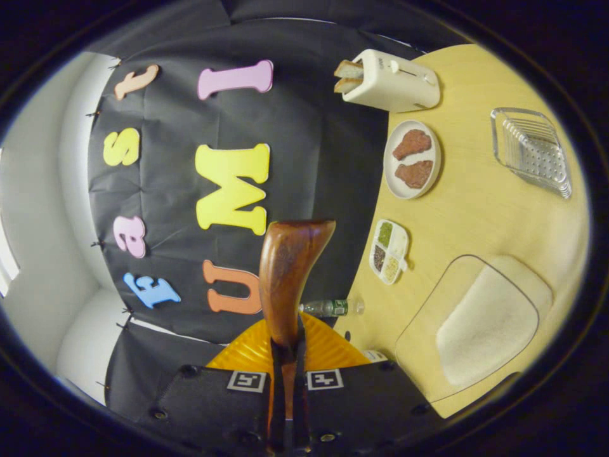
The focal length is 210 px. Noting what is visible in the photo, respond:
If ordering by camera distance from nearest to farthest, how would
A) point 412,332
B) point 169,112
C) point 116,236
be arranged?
point 412,332, point 169,112, point 116,236

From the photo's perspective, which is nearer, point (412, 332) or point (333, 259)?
point (412, 332)

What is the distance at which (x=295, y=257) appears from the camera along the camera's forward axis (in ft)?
0.268

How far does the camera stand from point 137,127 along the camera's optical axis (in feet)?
1.837

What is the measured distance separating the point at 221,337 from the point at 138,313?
1.894 ft

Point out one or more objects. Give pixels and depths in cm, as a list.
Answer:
- wooden spoon (289, 273): 8.3 cm

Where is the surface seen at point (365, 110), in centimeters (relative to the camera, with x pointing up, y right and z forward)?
(47.6, 22.8, 58.9)

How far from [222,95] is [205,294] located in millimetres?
963

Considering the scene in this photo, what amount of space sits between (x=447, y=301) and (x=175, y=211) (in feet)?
3.065

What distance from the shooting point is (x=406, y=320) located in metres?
0.390

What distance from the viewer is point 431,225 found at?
37.6 centimetres

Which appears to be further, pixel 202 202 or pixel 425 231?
pixel 202 202

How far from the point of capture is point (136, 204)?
2.263ft

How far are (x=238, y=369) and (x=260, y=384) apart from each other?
1.9cm

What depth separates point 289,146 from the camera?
64.0 centimetres

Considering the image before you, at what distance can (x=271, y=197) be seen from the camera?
2.329 ft

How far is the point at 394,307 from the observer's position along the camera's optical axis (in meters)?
0.459

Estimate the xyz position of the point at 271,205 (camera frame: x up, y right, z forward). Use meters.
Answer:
(0.092, -0.116, 0.720)
